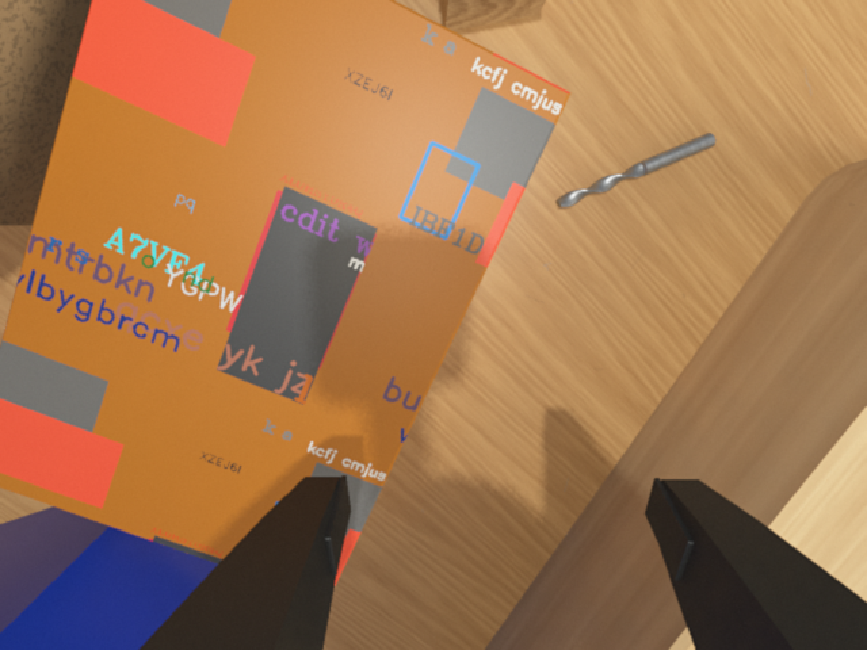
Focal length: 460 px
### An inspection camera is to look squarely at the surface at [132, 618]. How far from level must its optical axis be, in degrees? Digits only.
0

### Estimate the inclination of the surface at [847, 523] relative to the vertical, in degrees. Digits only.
90

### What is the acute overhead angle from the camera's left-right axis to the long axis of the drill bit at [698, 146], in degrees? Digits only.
23

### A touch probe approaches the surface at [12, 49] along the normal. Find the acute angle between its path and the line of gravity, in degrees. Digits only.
90

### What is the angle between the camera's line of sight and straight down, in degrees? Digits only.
13

